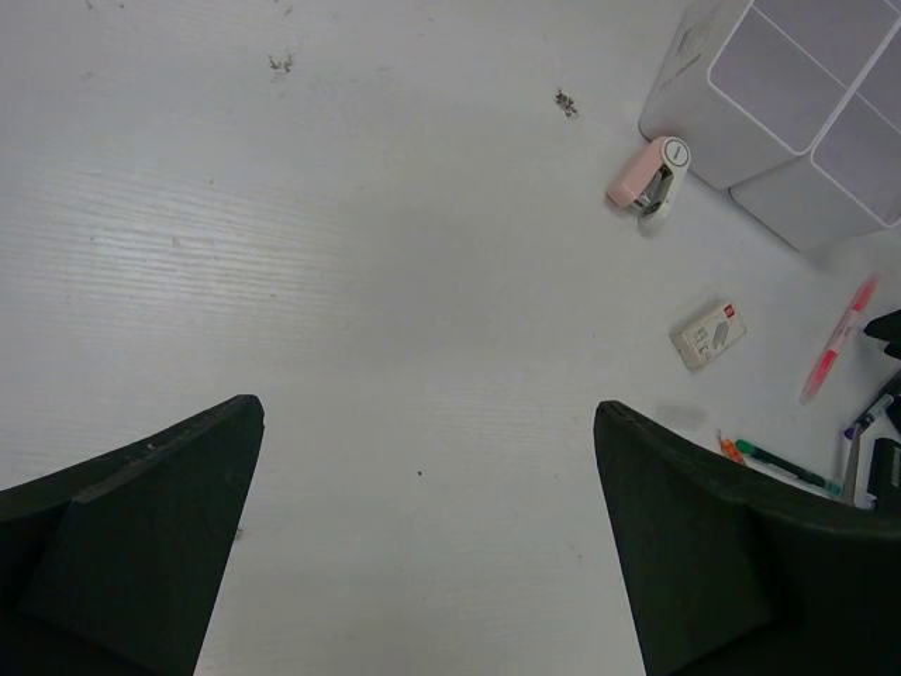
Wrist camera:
sideways move to the pink stapler at pixel <649, 183> - right by 14.8 cm
the pink stapler at pixel <649, 183> forward offset from the fingertips along the gripper's axis - 25.2 cm
